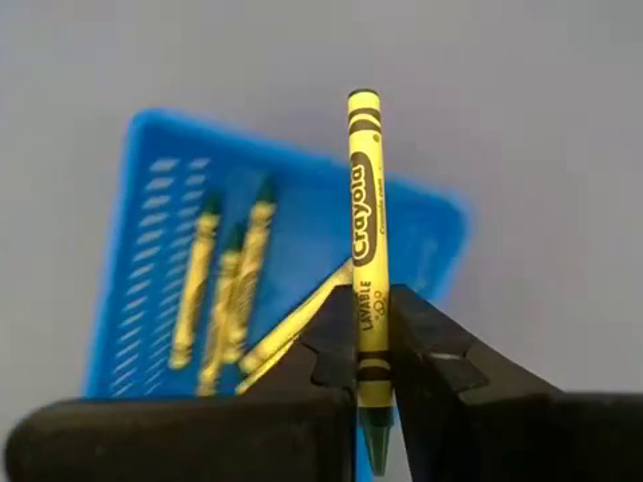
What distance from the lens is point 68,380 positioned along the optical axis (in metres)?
0.23

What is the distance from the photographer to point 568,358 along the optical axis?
19.7 cm

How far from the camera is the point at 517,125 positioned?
7.03 inches

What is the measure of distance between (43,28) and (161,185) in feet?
0.34

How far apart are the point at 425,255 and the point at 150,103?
137 millimetres

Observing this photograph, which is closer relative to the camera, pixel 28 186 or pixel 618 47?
pixel 618 47

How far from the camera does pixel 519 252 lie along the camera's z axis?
0.622 feet

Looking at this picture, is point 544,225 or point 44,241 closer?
point 544,225

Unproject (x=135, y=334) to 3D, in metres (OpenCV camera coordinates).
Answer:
(-0.076, 0.038, 0.180)

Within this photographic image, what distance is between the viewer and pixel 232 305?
0.20m

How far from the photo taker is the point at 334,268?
199mm

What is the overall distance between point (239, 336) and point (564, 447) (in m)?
0.18

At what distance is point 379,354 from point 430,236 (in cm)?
7.3

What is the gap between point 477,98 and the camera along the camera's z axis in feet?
0.58

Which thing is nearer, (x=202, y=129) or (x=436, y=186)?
(x=202, y=129)

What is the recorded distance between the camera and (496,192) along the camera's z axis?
185 mm

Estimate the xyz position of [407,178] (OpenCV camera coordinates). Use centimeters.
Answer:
(3.8, -2.7, 18.9)

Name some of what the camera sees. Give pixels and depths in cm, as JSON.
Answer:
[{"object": "yellow crayon", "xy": [366, 229], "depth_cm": 10.3}]
